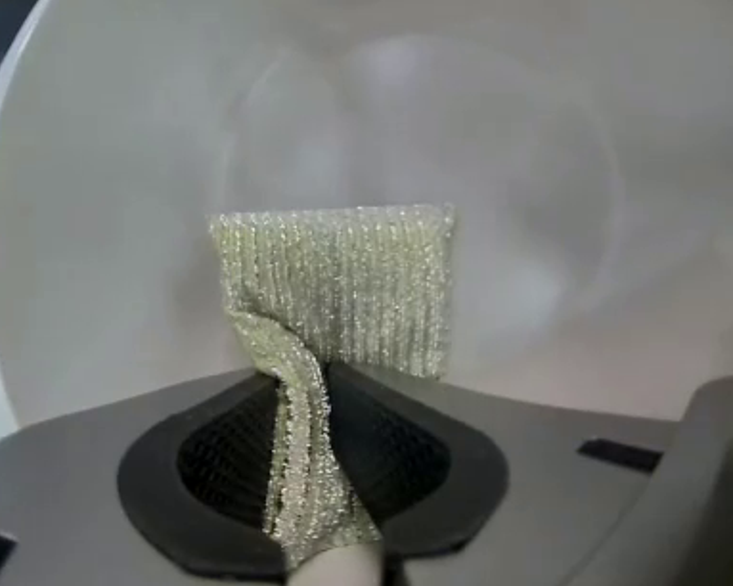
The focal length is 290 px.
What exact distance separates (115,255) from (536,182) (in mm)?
206

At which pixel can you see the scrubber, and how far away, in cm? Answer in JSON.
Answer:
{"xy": [347, 290], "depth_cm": 12.2}

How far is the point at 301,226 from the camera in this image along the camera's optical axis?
0.115m

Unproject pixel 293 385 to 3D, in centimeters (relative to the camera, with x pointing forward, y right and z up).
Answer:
(11.0, -2.7, -3.7)

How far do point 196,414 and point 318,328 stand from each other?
61 millimetres

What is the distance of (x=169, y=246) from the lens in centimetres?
11.6

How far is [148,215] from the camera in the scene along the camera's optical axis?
0.112m

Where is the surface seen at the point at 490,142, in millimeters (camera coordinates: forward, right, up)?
(114, 57, 63)

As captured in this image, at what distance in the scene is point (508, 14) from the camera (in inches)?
3.82

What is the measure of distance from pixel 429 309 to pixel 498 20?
0.471ft

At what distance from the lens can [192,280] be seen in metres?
0.120

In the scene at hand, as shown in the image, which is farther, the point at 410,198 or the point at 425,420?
the point at 410,198

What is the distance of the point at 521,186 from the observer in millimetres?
116

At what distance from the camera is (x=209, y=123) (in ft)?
0.359

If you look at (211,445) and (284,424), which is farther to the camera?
(284,424)

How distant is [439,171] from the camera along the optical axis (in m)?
0.117
